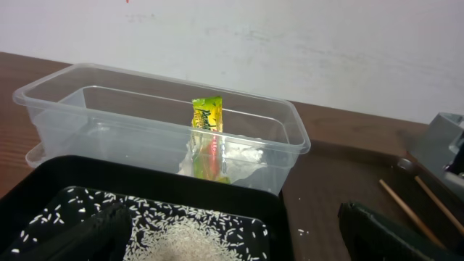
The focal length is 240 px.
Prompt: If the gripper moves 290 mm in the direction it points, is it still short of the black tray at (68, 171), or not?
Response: no

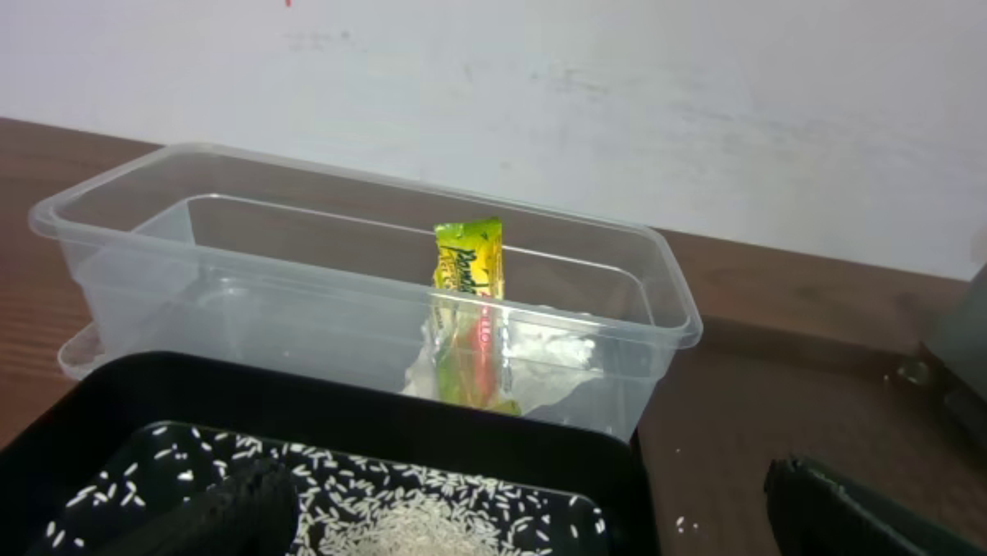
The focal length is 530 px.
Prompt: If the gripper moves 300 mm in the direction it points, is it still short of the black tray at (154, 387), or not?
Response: no

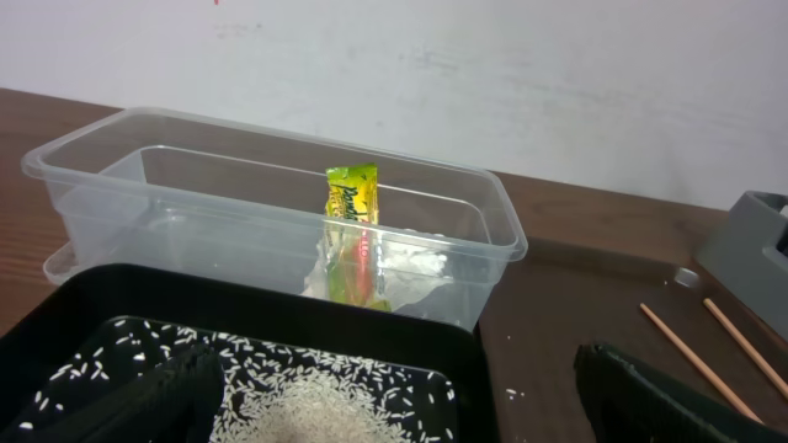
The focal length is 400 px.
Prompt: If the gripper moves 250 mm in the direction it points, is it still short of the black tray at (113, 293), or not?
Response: no

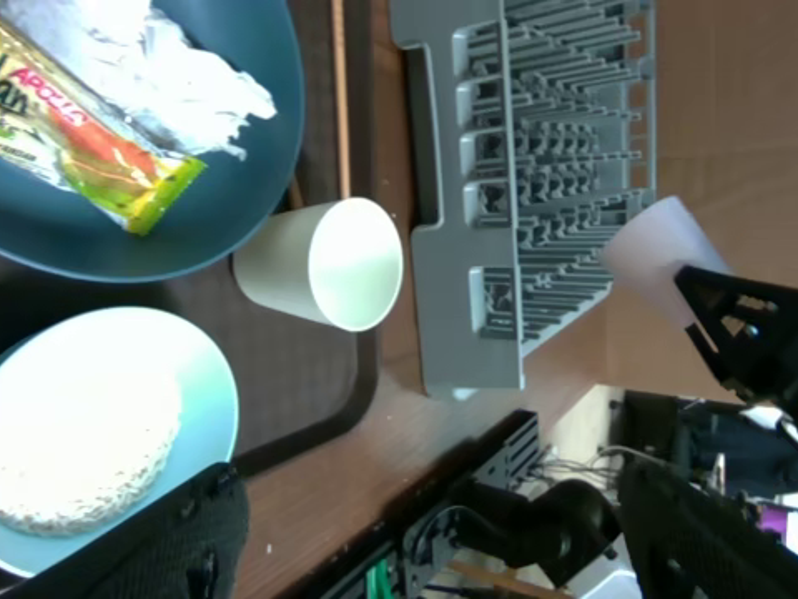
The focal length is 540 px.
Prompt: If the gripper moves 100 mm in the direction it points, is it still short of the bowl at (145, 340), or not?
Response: yes

